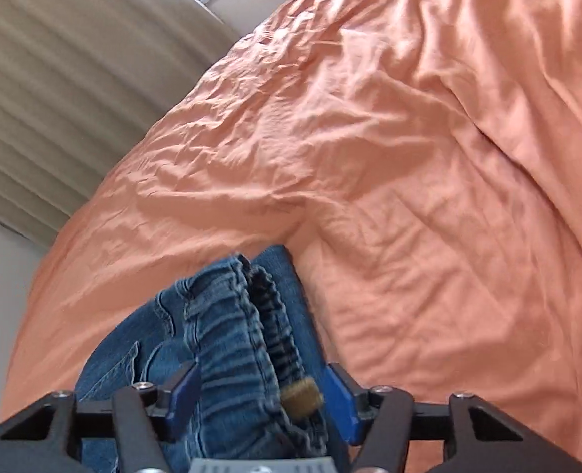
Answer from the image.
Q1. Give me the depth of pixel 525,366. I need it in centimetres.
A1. Estimated at 14.6 cm.

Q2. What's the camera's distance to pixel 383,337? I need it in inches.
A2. Depth: 8.1 in.

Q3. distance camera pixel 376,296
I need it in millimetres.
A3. It's roughly 229 mm from the lens.

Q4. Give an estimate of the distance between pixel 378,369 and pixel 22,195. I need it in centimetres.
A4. The distance is about 187.4 cm.

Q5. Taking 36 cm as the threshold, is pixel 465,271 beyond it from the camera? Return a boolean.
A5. False

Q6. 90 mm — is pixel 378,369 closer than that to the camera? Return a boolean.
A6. False

